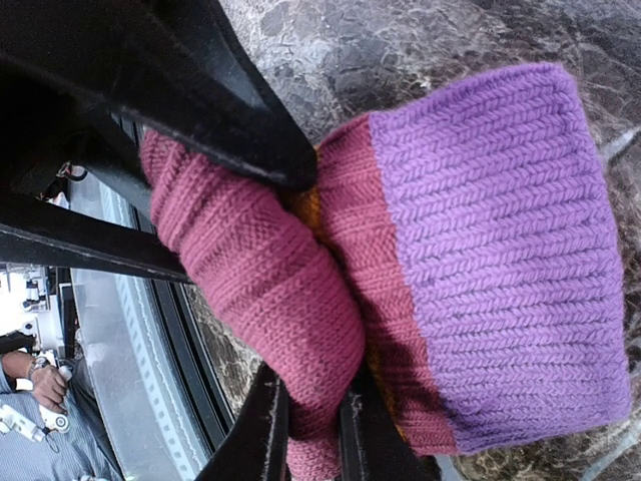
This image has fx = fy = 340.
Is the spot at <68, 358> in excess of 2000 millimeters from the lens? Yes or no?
no
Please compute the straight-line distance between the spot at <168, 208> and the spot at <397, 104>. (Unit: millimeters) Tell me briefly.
Just about 62 millimeters.
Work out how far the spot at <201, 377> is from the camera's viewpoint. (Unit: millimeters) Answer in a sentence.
I'd estimate 170 millimeters.
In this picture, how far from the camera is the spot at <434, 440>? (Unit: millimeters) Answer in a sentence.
That's 64 millimeters.
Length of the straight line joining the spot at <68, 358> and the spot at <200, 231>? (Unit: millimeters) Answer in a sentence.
I get 973 millimeters.
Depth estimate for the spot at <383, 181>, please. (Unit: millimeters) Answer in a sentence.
The camera is 65 millimeters from the spot at <383, 181>.
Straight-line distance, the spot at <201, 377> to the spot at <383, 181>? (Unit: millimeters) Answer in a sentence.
My estimate is 154 millimeters.
